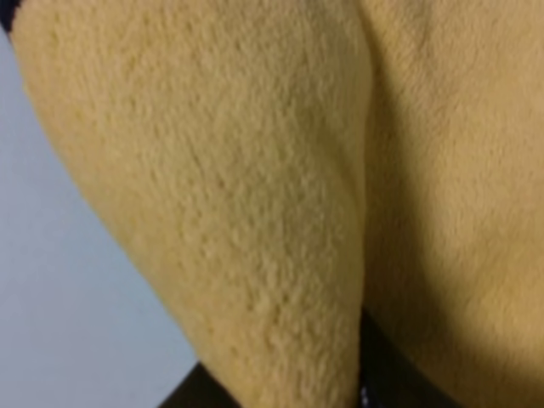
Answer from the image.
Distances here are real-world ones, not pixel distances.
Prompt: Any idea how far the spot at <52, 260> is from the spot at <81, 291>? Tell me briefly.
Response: 1.9 cm or so.

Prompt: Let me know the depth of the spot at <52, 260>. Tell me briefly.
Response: The depth is 21.1 cm.

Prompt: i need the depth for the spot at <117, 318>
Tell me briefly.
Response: About 19.9 cm.

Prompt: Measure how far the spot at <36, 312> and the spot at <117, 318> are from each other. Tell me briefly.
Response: Roughly 3.9 cm.

